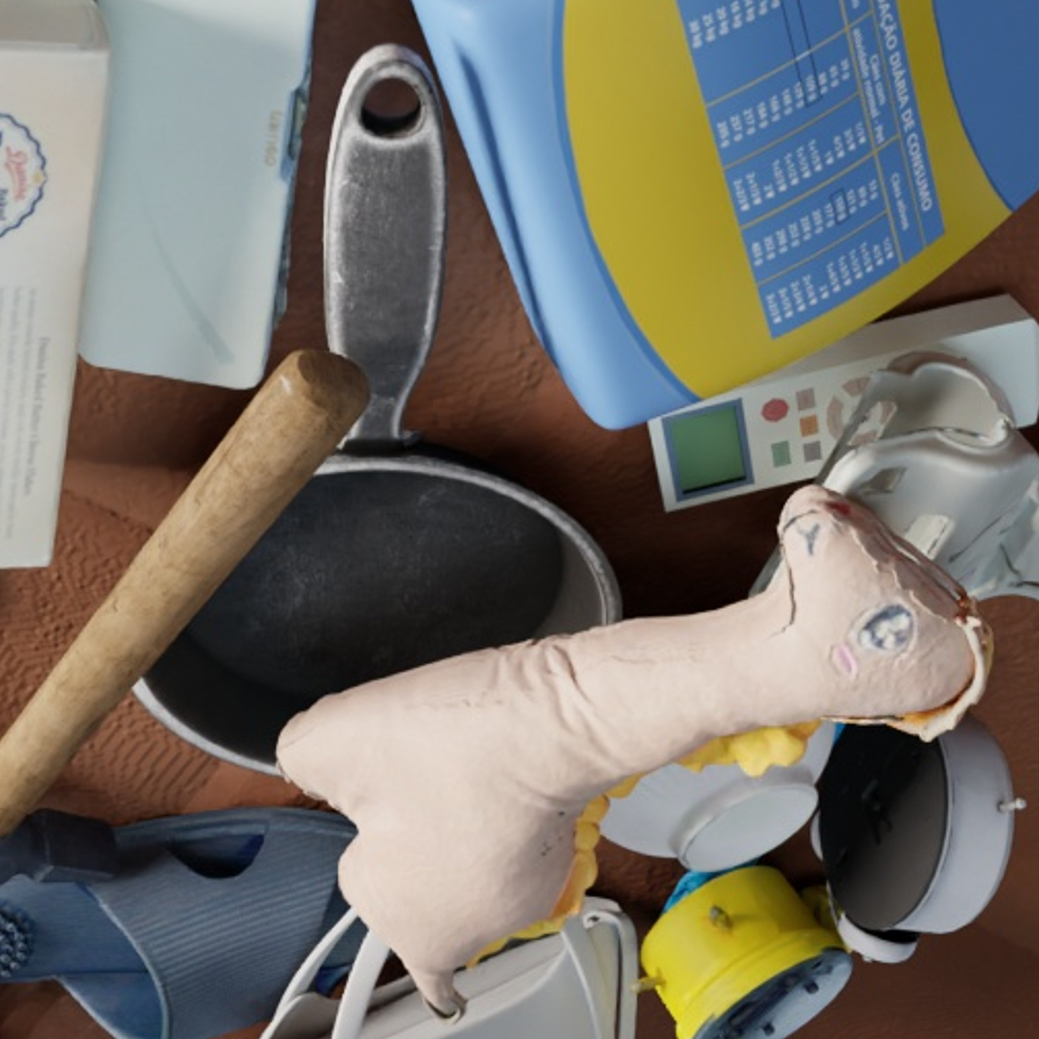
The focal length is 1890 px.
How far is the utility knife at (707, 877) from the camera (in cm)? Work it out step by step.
Edge pixels: (811, 728), (665, 914)
True size across the line of sight ≈ 10.2 cm
Size in pixels = √((811 - 665)² + (914 - 728)²) = 236 px
Depth = focal length · true size / size in pixels = 1890 · 10.2 / 236 = 81.7 cm
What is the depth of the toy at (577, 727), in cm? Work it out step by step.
Edge pixels: (338, 884), (918, 551)
True size across the line of sight ≈ 23.7 cm
Size in pixels = √((918 - 338)² + (884 - 551)²) = 669 px
Depth = focal length · true size / size in pixels = 1890 · 23.7 / 669 = 67.0 cm
